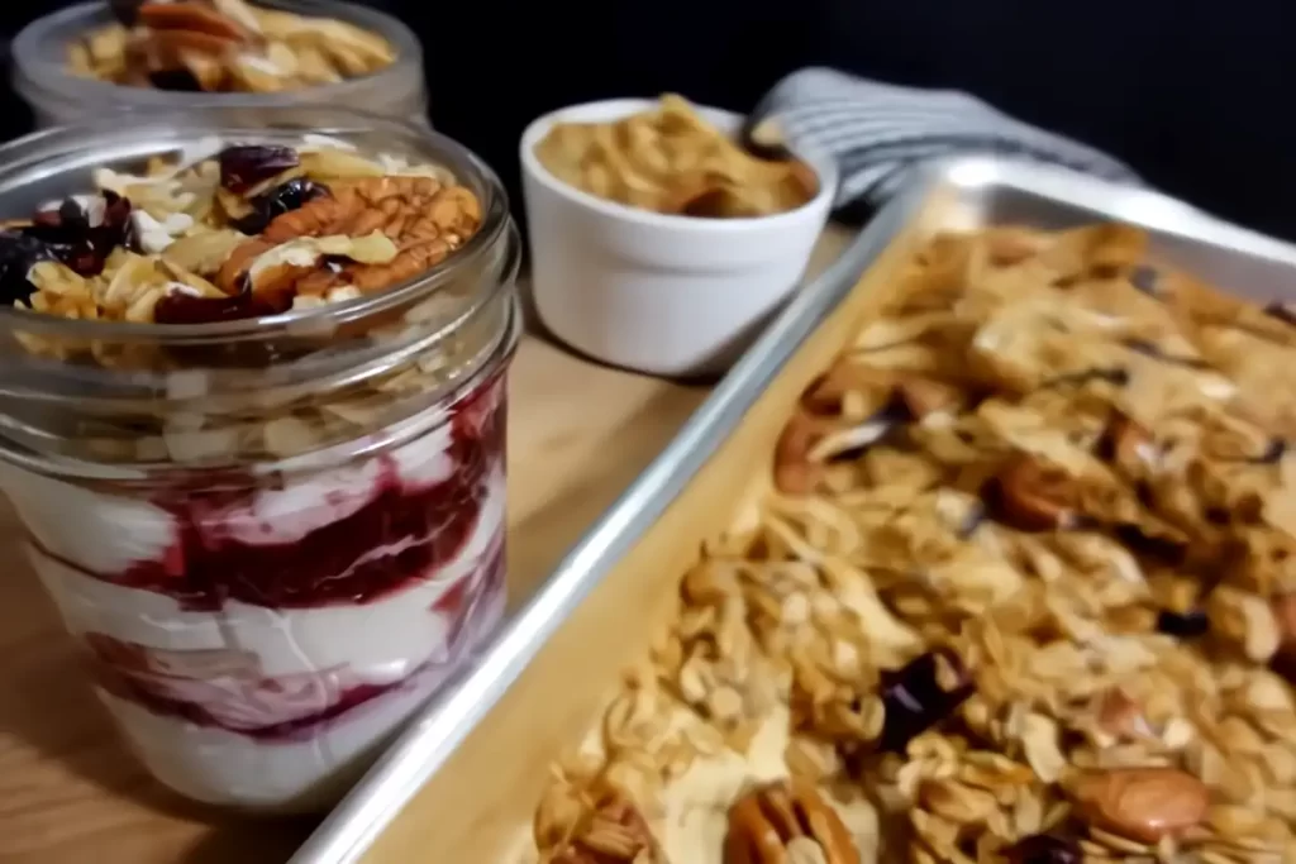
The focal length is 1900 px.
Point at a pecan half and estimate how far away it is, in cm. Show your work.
Pixel: (391, 215)
Edge pixels: (265, 238), (480, 213)
Apparent size = sqrt((480 - 265)^2 + (238 - 213)^2) = 216 px
Real size: about 3.4 cm
Distance = focal length * real size / apparent size = 1900 * 3.4 / 216 = 29.9 cm
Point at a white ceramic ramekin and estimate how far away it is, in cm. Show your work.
Pixel: (660, 265)
Edge pixels: (530, 240), (795, 287)
Apparent size = sqrt((795 - 530)^2 + (287 - 240)^2) = 269 px
Real size: about 6.2 cm
Distance = focal length * real size / apparent size = 1900 * 6.2 / 269 = 43.8 cm
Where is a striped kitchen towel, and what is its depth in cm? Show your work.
Pixel: (903, 130)
Edge pixels: (751, 115), (1135, 177)
Apparent size = sqrt((1135 - 751)^2 + (177 - 115)^2) = 389 px
Real size: about 10.6 cm
Distance = focal length * real size / apparent size = 1900 * 10.6 / 389 = 51.8 cm
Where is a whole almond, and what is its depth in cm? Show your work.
Pixel: (1140, 802)
Edge pixels: (1073, 797), (1208, 805)
Apparent size = sqrt((1208 - 1073)^2 + (805 - 797)^2) = 135 px
Real size: about 2.3 cm
Distance = focal length * real size / apparent size = 1900 * 2.3 / 135 = 32.4 cm
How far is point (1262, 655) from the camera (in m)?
0.362
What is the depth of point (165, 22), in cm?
39.8
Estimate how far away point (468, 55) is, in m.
0.548
